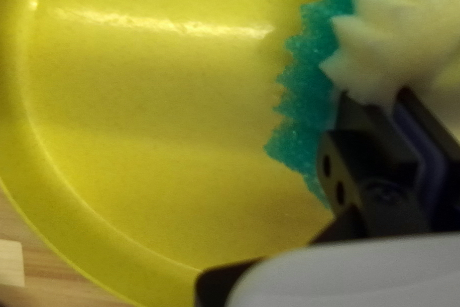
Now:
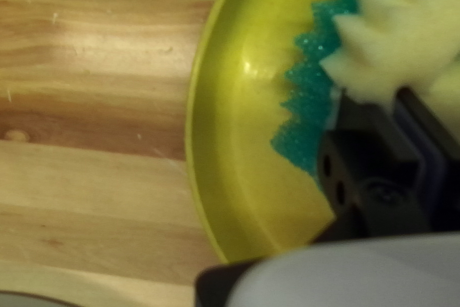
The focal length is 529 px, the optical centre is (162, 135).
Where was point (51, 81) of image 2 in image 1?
out of view
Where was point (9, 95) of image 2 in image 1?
out of view
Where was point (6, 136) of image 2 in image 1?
out of view
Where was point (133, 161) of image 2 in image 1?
out of view
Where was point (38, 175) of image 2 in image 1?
out of view
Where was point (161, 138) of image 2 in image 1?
out of view
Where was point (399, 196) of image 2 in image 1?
on the gripper
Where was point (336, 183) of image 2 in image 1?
on the gripper
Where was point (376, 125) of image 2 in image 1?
on the gripper
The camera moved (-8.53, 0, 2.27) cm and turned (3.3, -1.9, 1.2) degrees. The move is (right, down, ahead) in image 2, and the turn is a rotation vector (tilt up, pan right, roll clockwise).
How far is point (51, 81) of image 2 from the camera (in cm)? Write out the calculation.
Same point in image 1: out of view, so can't triangulate
Estimated depth ≈ 22.0 cm
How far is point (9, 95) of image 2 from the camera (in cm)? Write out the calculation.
Same point in image 1: out of view, so can't triangulate
Estimated depth ≈ 22.6 cm
